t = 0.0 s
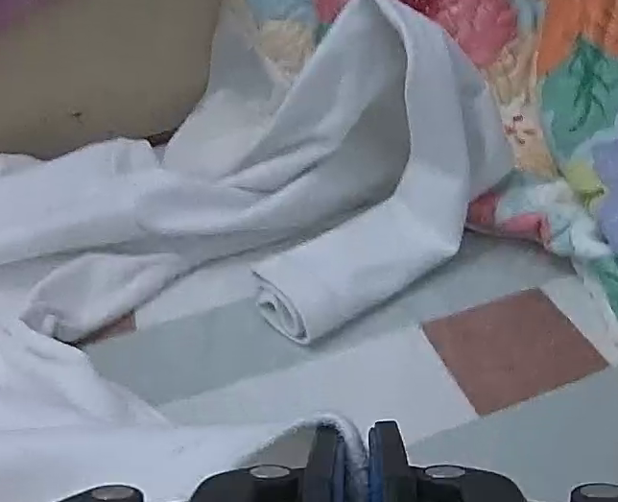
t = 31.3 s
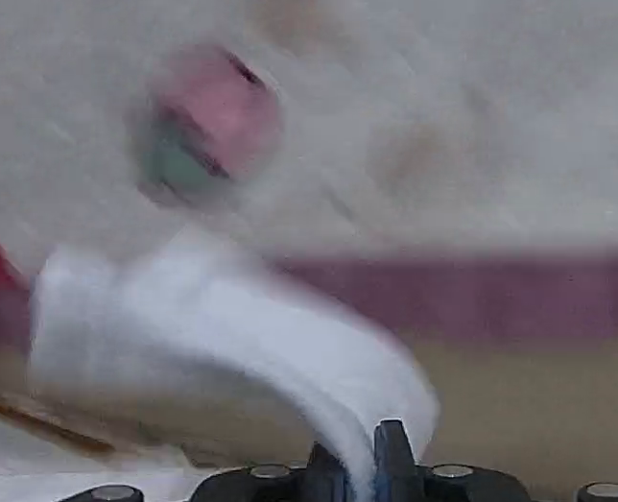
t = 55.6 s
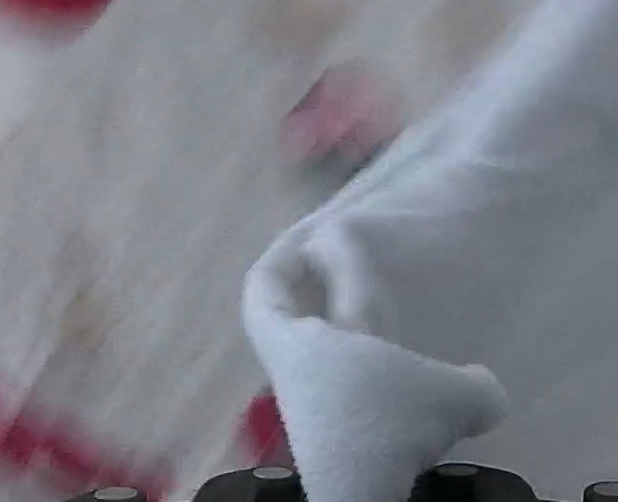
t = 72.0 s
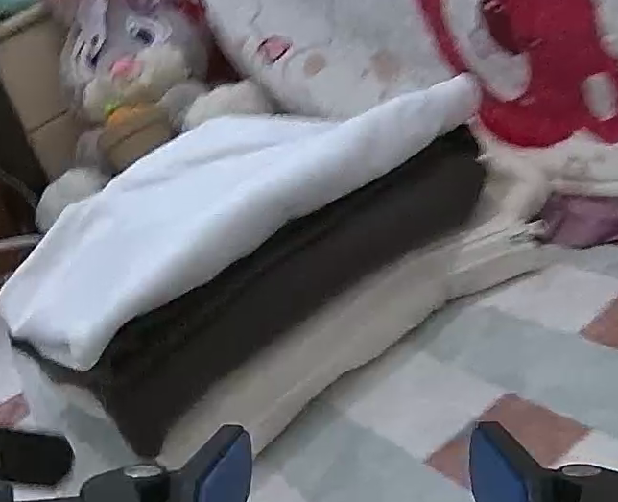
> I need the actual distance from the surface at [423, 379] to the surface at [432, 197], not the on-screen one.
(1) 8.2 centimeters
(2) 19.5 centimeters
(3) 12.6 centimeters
3
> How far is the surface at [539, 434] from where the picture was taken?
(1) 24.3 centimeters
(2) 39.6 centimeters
2
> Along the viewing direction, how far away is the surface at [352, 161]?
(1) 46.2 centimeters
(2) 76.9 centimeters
1
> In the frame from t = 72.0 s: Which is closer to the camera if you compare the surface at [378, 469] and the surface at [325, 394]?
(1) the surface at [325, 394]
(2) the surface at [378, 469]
2
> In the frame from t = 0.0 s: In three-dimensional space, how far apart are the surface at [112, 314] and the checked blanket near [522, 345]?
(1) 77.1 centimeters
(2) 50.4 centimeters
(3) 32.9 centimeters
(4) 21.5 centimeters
4
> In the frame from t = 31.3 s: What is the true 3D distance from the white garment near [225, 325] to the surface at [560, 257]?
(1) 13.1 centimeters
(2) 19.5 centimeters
2
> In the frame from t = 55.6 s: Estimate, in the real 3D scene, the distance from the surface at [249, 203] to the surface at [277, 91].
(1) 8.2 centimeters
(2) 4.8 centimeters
1
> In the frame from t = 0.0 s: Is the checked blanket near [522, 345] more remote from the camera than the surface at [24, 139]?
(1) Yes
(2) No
2
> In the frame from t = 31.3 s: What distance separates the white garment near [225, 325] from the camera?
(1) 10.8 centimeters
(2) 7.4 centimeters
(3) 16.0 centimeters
3
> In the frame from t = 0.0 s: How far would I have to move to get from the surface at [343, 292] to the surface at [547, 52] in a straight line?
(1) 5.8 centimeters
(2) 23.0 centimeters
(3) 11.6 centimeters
2
